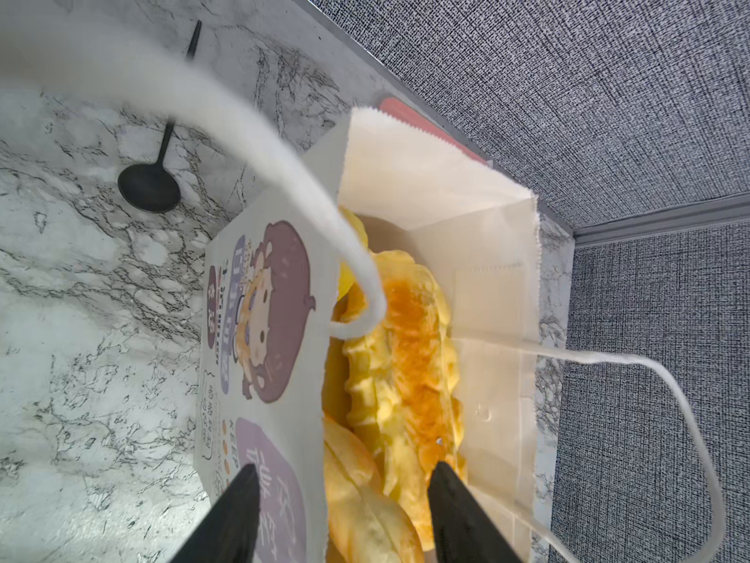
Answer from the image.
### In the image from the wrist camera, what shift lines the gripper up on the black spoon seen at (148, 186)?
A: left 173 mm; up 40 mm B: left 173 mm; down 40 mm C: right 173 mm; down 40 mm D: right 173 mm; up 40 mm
A

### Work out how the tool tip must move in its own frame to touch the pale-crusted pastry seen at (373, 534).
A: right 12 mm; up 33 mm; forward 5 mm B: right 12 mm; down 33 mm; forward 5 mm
B

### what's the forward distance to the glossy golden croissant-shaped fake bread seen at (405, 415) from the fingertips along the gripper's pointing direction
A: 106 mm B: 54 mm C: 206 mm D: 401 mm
B

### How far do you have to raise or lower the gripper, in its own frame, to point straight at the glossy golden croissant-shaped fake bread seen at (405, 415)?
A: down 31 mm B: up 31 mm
A

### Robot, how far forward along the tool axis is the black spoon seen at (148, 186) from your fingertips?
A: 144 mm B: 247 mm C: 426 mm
B

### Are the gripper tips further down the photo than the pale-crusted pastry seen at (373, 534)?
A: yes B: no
B

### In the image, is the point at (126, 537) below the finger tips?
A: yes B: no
A

